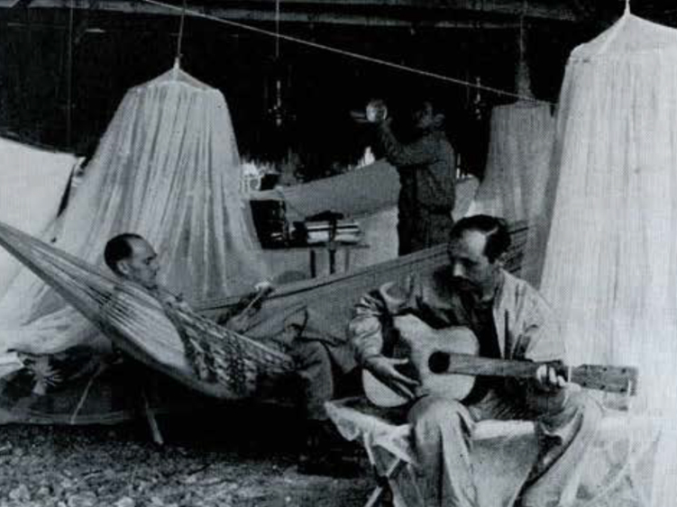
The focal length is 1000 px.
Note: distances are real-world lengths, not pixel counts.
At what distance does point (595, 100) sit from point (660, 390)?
1.03 m

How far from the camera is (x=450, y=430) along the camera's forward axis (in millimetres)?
2887

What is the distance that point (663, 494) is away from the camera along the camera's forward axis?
3063 mm

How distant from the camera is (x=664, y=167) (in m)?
3.32

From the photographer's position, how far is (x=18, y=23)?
6.66 meters

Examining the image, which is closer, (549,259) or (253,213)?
(549,259)

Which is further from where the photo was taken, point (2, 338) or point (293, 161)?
point (293, 161)

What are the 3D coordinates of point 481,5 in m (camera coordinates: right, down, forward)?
(0.79, -1.37, 5.49)

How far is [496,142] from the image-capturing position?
573cm

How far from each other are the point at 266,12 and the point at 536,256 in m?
2.84

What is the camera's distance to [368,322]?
3240 millimetres

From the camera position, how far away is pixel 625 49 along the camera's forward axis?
3.46m

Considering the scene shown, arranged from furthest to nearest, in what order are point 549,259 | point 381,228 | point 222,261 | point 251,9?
1. point 381,228
2. point 251,9
3. point 222,261
4. point 549,259

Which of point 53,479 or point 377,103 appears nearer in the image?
point 53,479

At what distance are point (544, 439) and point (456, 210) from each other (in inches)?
170

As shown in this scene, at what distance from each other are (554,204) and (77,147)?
5.06 m

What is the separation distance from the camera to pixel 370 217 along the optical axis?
23.4 feet

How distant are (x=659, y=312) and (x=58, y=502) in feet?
7.49

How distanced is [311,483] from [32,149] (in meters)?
2.26

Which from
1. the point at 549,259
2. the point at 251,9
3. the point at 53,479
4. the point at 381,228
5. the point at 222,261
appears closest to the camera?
the point at 549,259

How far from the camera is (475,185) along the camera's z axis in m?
7.19

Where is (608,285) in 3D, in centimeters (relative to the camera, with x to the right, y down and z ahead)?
(90, 11, 330)

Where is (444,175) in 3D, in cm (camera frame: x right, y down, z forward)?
(59, -43, 550)
